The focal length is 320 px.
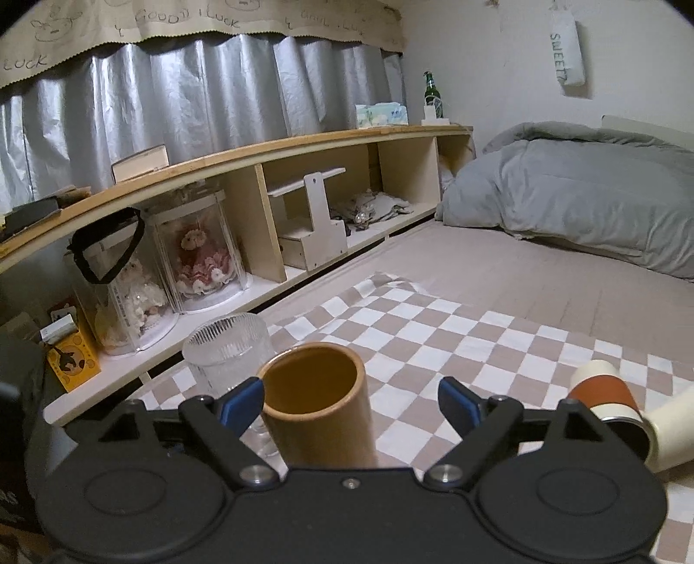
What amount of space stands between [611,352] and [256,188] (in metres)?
0.638

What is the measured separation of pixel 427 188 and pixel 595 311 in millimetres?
756

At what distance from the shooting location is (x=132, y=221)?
483mm

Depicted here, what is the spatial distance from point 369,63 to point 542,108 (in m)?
0.724

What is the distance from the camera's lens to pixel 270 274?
68.1cm

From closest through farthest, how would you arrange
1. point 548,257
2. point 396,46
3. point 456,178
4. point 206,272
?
1. point 206,272
2. point 548,257
3. point 456,178
4. point 396,46

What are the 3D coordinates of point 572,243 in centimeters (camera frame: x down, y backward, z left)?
(-16.4, -75.1, -61.5)

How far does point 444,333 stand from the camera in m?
0.403

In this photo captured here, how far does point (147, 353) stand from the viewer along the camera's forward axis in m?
0.494

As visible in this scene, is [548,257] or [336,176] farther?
[336,176]

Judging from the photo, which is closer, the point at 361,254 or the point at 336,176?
the point at 361,254

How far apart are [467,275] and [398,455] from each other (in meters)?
0.512

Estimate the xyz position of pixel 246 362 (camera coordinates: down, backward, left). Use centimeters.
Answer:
(4.5, -22.5, 7.9)

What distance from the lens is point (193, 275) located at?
2.009 feet

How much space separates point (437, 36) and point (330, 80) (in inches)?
22.93

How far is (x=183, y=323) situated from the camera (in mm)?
571

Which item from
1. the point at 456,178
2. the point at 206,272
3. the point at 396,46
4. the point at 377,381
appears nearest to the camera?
the point at 377,381

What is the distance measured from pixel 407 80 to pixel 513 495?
5.335ft

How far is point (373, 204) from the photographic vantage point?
951 millimetres

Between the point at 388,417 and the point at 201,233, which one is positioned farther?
the point at 201,233

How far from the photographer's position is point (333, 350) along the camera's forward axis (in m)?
0.214

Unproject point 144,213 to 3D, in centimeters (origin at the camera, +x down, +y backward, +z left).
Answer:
(-17.0, -51.6, 40.8)

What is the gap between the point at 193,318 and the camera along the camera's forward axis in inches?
23.08
